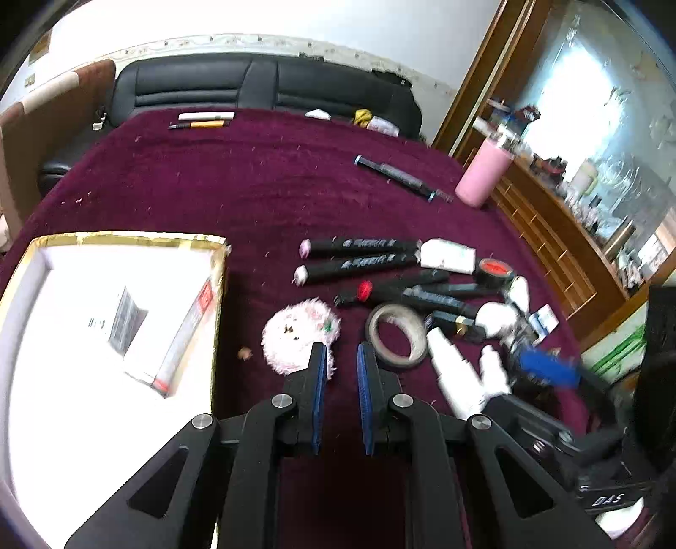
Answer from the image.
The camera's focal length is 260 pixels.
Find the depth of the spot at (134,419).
109 mm
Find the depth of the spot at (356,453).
144 mm
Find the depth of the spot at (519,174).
798 mm
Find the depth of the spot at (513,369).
193 mm
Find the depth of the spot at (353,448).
145 mm
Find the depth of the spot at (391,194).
361 mm
